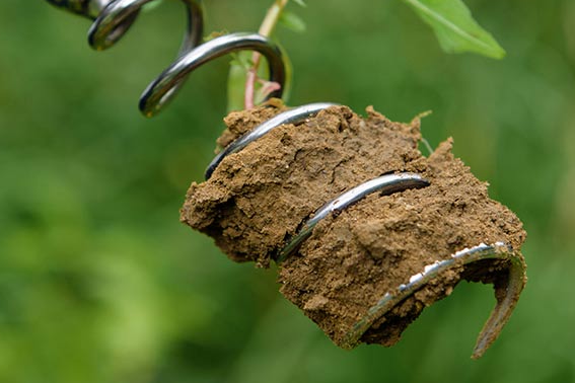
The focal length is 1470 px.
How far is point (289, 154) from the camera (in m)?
0.28
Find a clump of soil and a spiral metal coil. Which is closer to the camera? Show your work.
Clump of soil: pixel (354, 231), depth: about 26.9 cm
Spiral metal coil: pixel (189, 47), depth: about 32.2 cm
Depths: 26.9 < 32.2
Answer: clump of soil
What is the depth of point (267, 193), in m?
0.28
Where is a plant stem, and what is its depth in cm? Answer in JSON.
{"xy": [277, 14], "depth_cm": 31.7}
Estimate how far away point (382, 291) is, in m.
0.27
